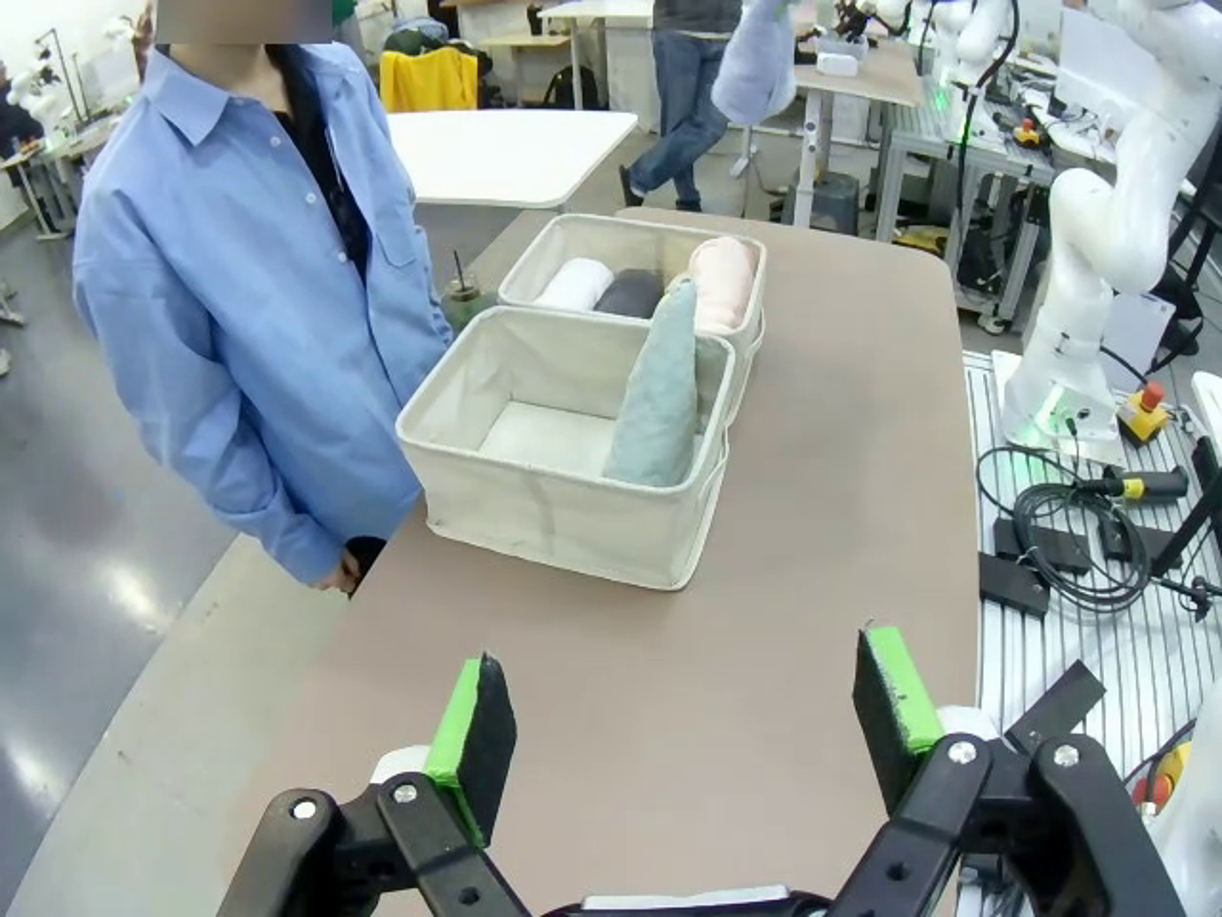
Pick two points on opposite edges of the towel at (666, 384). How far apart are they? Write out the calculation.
Real size: about 6.4 cm
Opposite edges: (631, 376), (695, 392)
Size in the image = sqrt((695 - 631)^2 + (392 - 376)^2) = 66 px
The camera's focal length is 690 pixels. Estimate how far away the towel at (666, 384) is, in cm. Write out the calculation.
Distance from the camera = focal length * real size / size in the image = 690 * 6.4 / 66 = 66.9 cm
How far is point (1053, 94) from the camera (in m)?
1.985
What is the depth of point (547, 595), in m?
0.644
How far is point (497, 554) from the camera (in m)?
0.680
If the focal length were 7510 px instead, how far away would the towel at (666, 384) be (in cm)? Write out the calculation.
Distance from the camera = focal length * real size / size in the image = 7510 * 6.4 / 66 = 728.2 cm
